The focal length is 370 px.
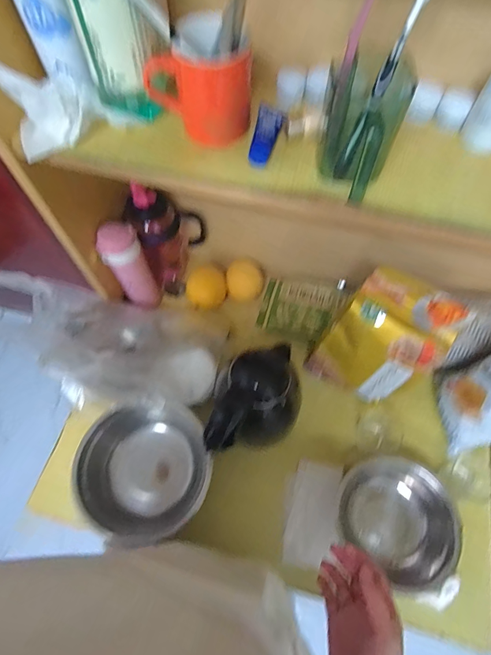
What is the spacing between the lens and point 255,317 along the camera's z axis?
2.694 feet

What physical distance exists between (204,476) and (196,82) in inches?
22.35

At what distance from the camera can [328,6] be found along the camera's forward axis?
1.371ft

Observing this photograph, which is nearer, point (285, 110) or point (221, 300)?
point (285, 110)

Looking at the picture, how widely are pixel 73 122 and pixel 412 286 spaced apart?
1.675 ft

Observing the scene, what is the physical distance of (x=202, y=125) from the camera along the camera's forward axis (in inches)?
16.67

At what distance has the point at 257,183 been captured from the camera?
16.09 inches

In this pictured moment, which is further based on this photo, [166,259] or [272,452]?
[166,259]

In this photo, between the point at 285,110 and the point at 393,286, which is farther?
the point at 393,286

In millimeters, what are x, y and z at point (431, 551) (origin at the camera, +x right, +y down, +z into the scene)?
(299, 361, 589)

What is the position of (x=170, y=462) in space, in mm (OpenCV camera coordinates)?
(-141, 252, 682)

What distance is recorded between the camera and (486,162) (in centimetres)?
44.1

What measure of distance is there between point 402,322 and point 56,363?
22.96 inches

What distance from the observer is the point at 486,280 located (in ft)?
2.391

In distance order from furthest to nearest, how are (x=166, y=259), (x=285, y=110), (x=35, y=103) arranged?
(x=166, y=259), (x=285, y=110), (x=35, y=103)

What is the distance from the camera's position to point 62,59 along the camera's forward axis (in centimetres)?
41.5

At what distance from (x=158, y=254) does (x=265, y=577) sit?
592 mm

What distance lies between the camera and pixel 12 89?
39.9 cm

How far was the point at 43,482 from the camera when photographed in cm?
68.5

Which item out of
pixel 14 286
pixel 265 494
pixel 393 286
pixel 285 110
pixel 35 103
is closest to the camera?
pixel 35 103

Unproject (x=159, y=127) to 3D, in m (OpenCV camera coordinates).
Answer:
(-0.106, -0.246, 0.450)

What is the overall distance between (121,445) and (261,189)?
0.544 metres

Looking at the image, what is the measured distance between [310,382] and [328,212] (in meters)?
0.394
